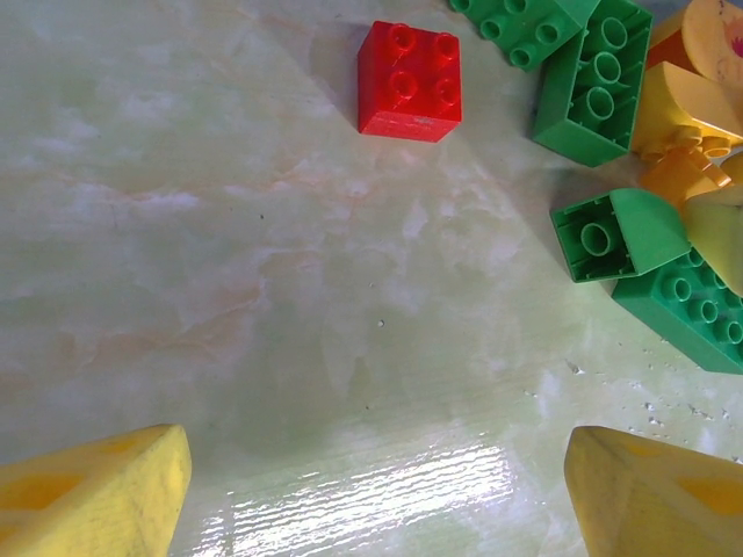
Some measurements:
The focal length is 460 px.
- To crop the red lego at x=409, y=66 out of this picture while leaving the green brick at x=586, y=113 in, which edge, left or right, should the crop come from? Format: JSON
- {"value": "left"}
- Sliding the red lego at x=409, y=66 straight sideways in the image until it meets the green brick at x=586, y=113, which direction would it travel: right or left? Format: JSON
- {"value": "right"}
